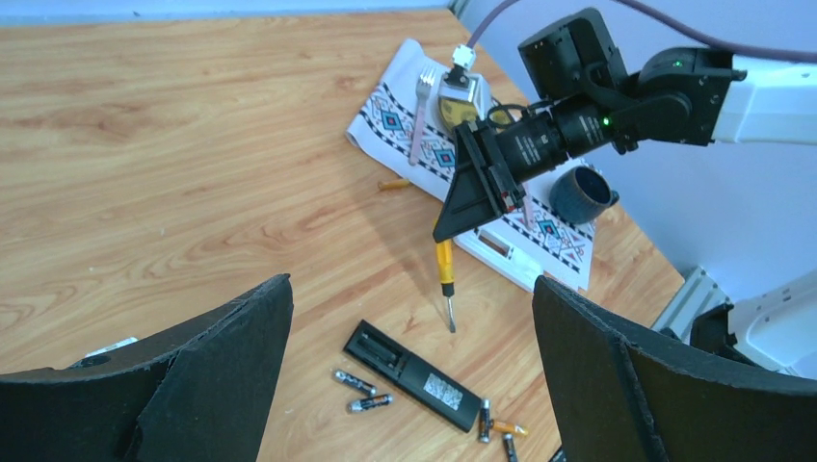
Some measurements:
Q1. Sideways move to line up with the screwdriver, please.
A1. 31 mm to the right

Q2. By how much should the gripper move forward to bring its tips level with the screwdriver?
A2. Approx. 193 mm

